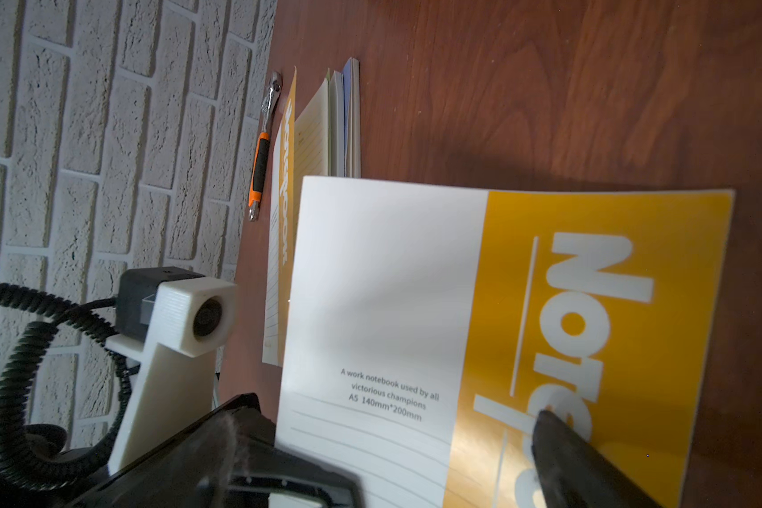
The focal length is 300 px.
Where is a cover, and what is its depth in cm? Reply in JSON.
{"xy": [387, 284], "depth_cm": 12.2}
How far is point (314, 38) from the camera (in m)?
0.327
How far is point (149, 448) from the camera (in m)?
0.142
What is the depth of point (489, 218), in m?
0.111
